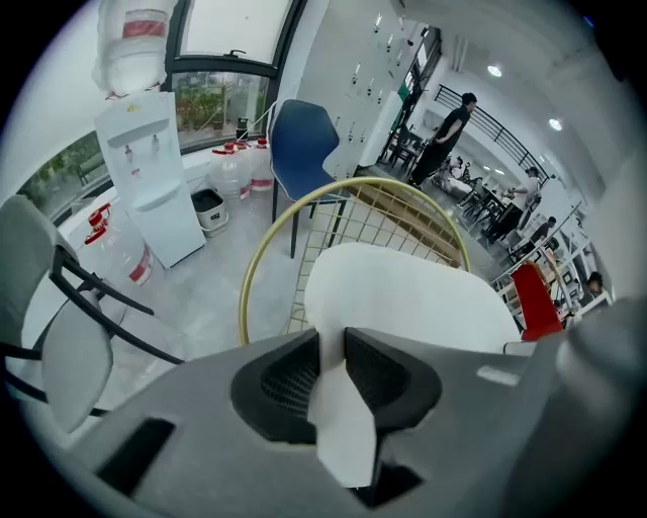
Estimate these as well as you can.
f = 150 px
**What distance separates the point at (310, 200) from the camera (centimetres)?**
I'd estimate 24.8 cm.

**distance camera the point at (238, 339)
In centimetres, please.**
I'd say 62.0 cm.

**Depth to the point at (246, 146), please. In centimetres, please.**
Around 85.7 cm.

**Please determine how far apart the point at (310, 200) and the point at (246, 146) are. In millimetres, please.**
Best guess: 1054 mm.

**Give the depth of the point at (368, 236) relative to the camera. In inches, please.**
The camera is 55.1 in from the point at (368, 236).

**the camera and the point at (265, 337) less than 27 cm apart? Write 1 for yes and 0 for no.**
0

